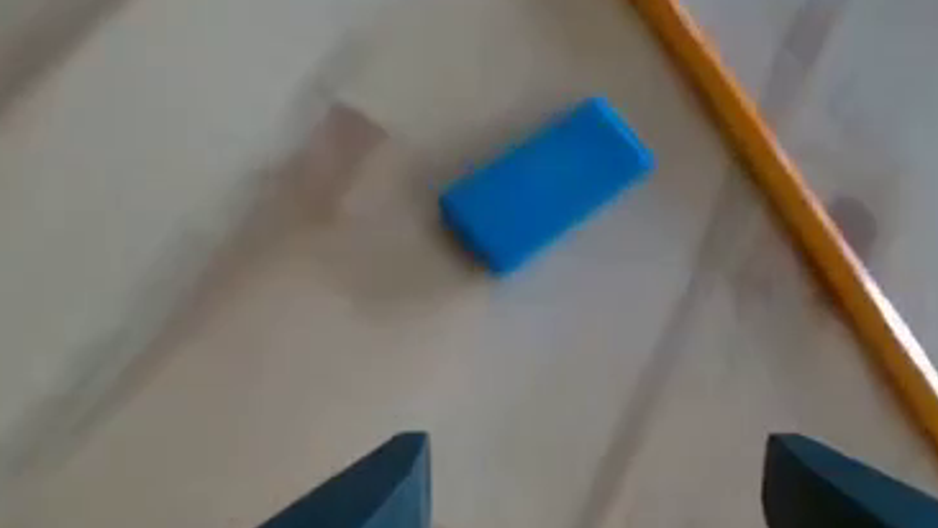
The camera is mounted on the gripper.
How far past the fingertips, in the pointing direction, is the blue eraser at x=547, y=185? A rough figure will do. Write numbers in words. Seven centimetres.
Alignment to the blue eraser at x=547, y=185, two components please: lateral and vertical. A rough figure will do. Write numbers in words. Left by one centimetre, up by two centimetres.
